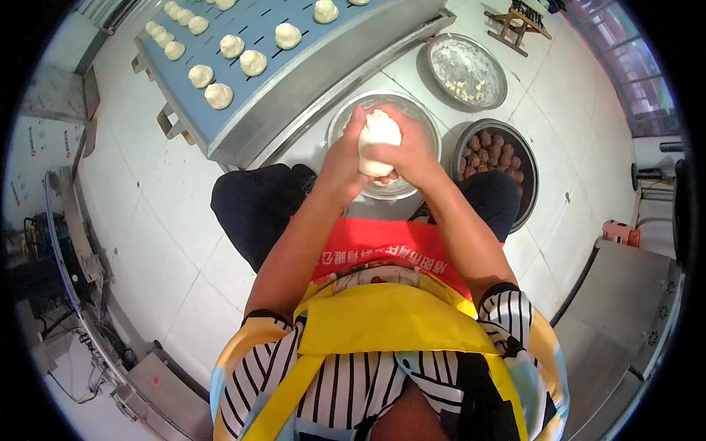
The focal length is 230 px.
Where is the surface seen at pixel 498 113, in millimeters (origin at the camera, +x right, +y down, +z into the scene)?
(710, -494, 793)

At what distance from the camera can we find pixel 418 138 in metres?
0.243

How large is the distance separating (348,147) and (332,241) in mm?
270

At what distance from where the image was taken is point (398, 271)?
0.393 metres

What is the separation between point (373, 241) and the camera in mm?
498

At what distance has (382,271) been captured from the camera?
40.0 centimetres

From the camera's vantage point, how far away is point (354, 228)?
508mm

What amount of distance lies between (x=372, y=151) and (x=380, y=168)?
0.043 meters

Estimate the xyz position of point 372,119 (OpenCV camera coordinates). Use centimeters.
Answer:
(2.9, -11.2, 23.5)

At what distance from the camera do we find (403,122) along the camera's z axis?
0.804ft

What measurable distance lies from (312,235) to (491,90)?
3.371 ft

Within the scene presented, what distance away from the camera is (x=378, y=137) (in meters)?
0.239

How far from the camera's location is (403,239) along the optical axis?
0.502 meters

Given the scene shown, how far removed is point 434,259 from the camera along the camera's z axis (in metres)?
0.471

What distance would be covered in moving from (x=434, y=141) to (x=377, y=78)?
15.15 inches

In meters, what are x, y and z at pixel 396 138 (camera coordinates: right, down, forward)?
(0.058, -0.094, 0.247)
